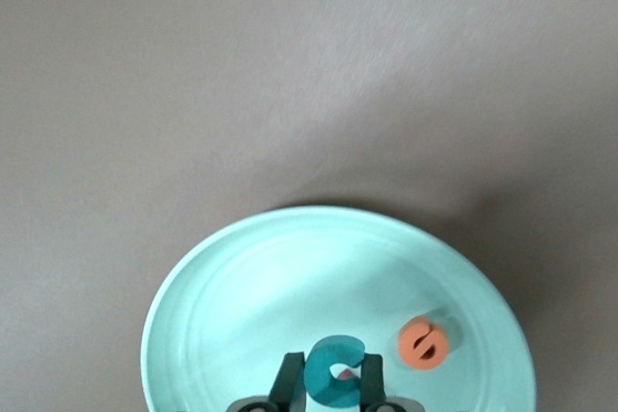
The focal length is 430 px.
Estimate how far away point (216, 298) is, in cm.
22.2
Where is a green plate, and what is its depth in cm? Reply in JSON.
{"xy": [282, 280], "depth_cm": 21.8}
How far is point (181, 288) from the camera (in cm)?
21.3
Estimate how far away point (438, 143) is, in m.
0.20
